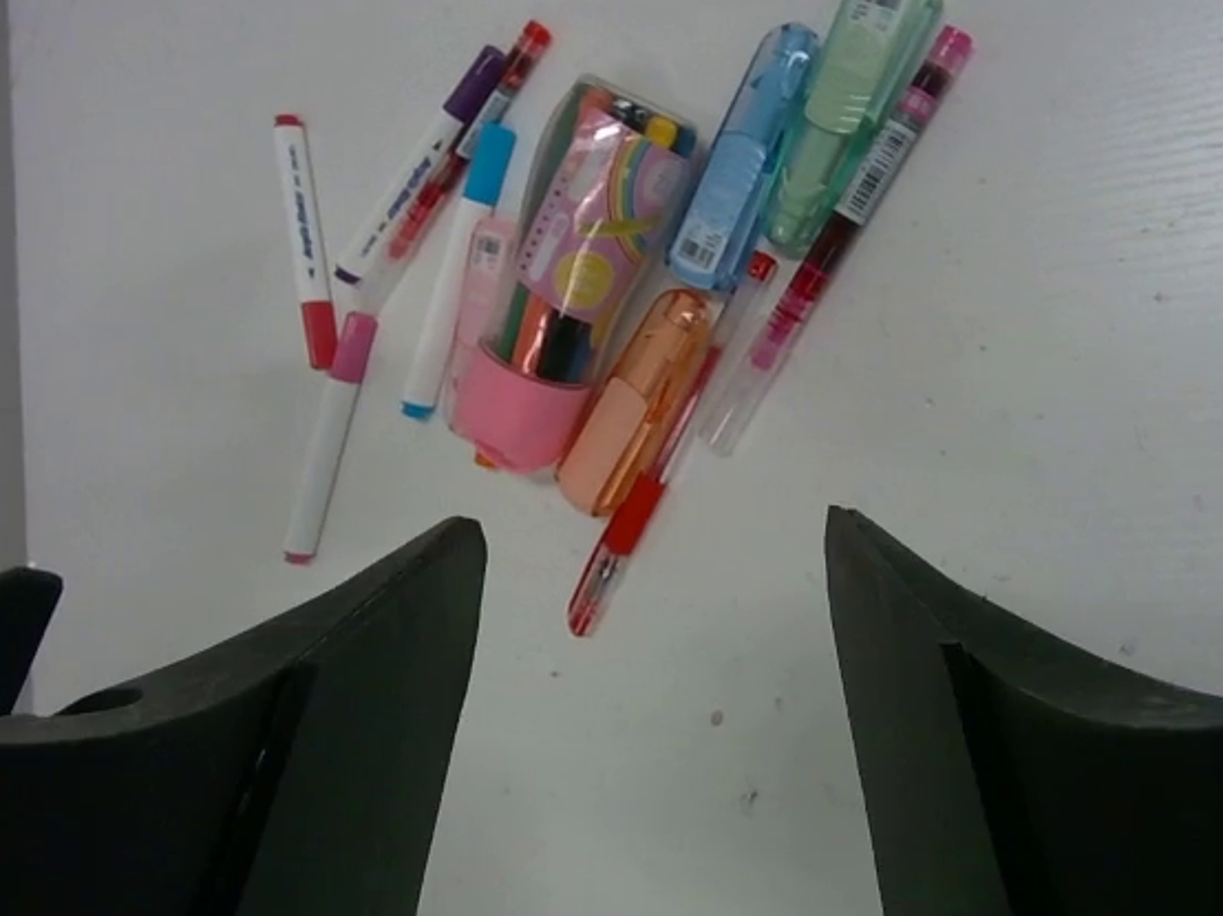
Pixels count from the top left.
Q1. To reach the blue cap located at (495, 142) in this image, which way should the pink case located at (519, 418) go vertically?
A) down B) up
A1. B)

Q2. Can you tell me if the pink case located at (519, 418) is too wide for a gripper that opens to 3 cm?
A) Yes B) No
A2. A)

